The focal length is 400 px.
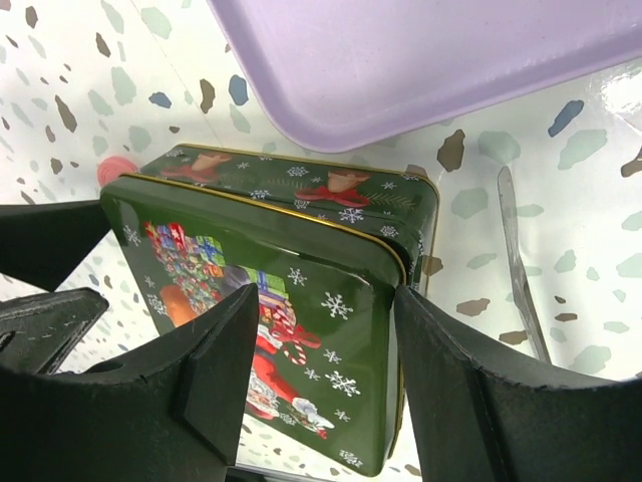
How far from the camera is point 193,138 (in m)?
0.237

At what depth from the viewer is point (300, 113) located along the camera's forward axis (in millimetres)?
195

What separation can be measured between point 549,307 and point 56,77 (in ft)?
1.082

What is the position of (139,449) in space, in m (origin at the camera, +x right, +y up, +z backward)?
(-0.029, -0.031, -0.061)

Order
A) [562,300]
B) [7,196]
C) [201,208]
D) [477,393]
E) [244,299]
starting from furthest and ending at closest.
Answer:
[7,196] > [562,300] > [201,208] > [244,299] > [477,393]

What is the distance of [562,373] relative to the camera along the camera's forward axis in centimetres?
6.9

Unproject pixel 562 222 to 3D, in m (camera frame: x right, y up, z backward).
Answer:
(0.108, 0.011, -0.181)

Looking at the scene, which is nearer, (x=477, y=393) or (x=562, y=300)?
(x=477, y=393)

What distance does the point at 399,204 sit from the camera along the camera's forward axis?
0.174 meters

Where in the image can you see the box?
(301, 186)

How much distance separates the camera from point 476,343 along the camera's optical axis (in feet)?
0.293

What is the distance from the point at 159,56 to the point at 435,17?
14.8 cm

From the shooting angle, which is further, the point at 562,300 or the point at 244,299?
the point at 562,300

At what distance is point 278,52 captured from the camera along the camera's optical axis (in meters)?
0.183

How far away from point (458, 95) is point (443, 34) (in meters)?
0.025

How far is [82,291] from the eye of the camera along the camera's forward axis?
165 mm

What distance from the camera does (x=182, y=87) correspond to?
220mm

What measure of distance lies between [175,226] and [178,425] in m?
0.131
